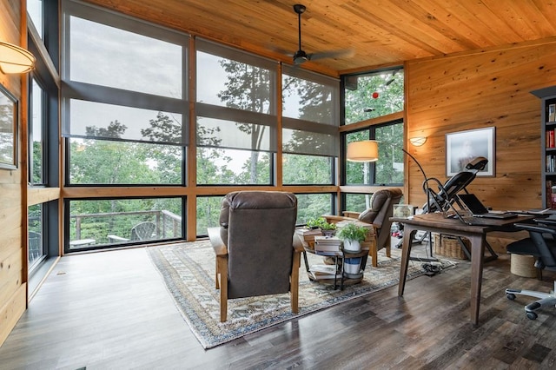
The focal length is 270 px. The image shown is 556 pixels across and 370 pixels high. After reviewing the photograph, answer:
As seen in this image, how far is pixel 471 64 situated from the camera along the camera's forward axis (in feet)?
14.6

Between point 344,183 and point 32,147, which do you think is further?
point 344,183

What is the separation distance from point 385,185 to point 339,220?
7.03ft

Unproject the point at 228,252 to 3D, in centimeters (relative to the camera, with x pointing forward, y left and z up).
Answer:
(200, 36, -49)

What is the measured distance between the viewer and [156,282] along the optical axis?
113 inches

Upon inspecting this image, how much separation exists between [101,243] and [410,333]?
4306mm

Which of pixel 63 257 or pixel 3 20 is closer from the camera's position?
pixel 3 20

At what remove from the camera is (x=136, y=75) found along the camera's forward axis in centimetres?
433

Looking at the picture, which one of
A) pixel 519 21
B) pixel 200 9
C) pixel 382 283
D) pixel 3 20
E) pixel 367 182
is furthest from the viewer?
pixel 367 182

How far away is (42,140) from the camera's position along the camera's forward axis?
11.9 feet

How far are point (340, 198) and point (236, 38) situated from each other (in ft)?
13.8

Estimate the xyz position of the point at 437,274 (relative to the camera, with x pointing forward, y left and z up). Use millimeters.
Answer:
(3146, -1832, -1033)

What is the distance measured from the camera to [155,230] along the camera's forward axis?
4629 mm

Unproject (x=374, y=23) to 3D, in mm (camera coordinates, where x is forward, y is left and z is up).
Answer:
(4066, -1438, 2406)

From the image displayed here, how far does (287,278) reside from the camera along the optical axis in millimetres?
2172

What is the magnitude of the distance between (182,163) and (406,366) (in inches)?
171

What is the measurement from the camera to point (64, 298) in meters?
2.47

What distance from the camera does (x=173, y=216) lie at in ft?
15.8

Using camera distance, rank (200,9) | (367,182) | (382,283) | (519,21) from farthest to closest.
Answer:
(367,182) → (200,9) → (519,21) → (382,283)

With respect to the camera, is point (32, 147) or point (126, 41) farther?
point (126, 41)

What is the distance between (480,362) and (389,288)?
44.5 inches

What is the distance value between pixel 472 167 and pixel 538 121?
74.4 inches

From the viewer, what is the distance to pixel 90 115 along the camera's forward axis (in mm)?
3996
